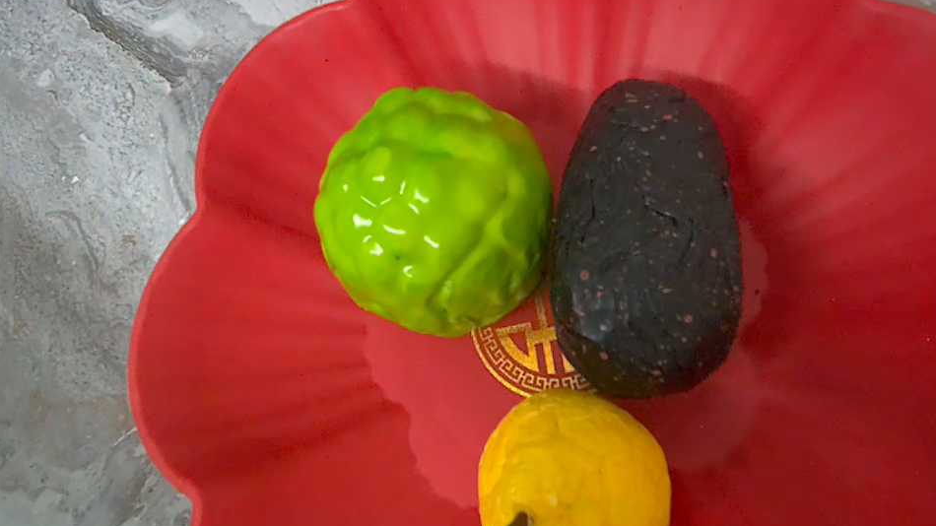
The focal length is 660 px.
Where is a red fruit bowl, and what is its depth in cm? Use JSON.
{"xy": [888, 170], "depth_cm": 18.3}
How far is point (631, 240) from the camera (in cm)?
16.9
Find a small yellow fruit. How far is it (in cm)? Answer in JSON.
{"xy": [574, 495], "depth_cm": 15.3}
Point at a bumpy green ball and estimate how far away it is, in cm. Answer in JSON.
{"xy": [432, 210], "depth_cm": 17.7}
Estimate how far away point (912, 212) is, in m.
0.178
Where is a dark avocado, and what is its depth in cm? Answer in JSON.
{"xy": [646, 241], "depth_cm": 16.7}
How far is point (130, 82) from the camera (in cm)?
32.7
